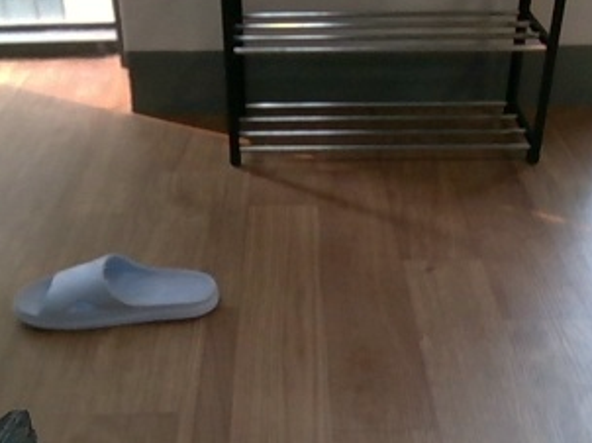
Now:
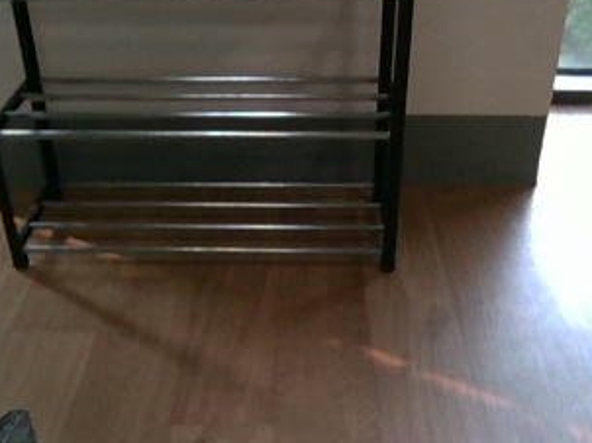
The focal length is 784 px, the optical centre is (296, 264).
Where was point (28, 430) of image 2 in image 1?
on the gripper
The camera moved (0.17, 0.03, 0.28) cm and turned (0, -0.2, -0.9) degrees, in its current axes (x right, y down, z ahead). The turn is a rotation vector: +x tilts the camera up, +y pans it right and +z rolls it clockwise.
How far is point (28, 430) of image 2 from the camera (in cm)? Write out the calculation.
Same point in image 1: it moves with the camera, so can't triangulate
Depth ≈ 9.7 cm
